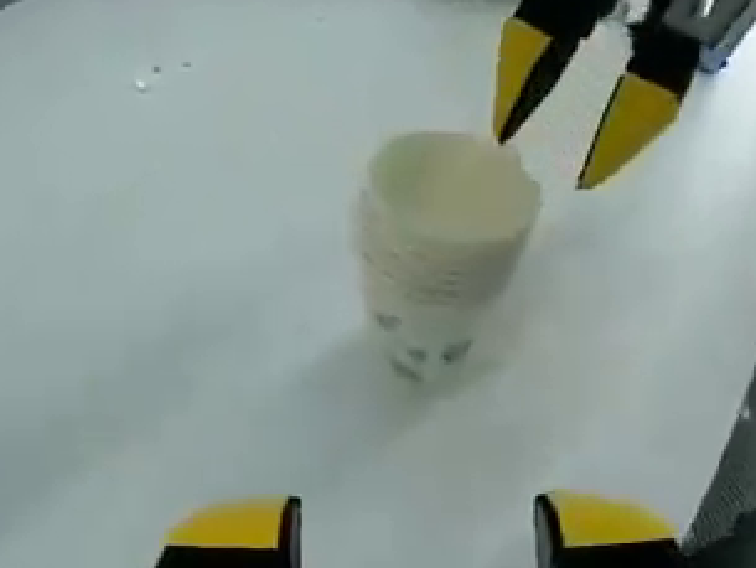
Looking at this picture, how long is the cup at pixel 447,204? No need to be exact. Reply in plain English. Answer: The estimate for the length of the cup at pixel 447,204 is 11 centimeters.
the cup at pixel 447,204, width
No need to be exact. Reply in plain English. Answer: To grasp the cup at pixel 447,204, the gripper must open about 7 centimeters.
